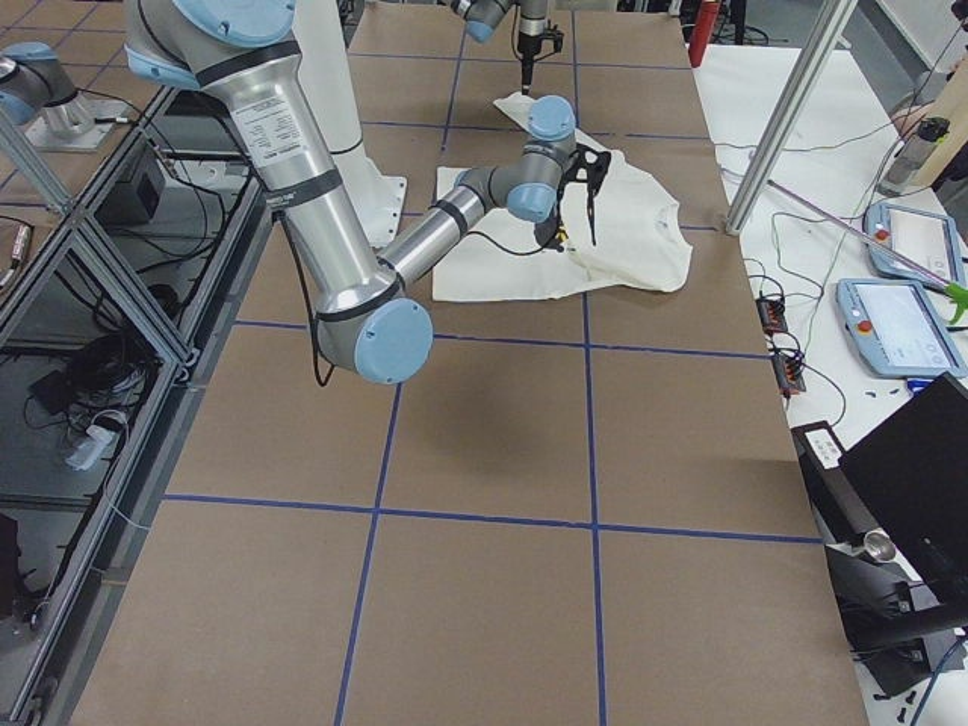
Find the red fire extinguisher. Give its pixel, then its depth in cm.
(704, 26), 200.3 cm
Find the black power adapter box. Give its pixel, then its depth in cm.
(133, 201), 242.6 cm
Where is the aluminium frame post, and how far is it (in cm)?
(829, 24), 102.3 cm
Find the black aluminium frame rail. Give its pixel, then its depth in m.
(217, 233), 2.448 m
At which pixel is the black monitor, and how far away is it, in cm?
(908, 477), 87.7 cm
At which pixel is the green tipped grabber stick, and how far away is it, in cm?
(958, 294), 135.1 cm
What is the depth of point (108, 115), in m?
1.741
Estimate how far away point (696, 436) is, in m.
1.115
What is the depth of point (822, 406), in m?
1.269
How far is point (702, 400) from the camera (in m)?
1.160
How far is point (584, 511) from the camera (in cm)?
102.3
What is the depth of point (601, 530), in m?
1.003
